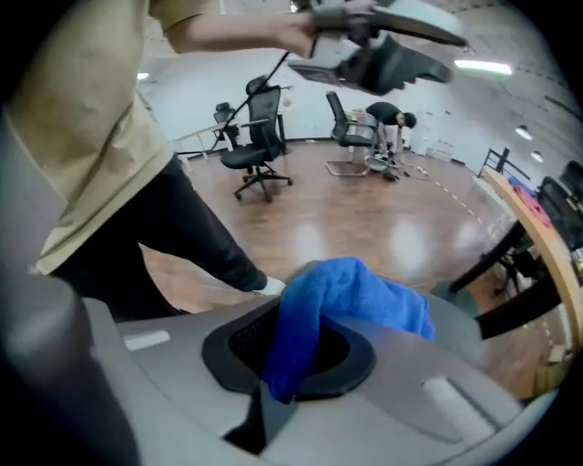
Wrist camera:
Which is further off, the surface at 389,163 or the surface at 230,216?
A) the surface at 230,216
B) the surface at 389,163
B) the surface at 389,163
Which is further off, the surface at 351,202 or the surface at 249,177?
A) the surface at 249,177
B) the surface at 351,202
A) the surface at 249,177
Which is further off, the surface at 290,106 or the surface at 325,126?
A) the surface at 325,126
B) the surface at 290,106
A) the surface at 325,126
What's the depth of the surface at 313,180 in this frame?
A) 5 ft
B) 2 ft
A) 5 ft
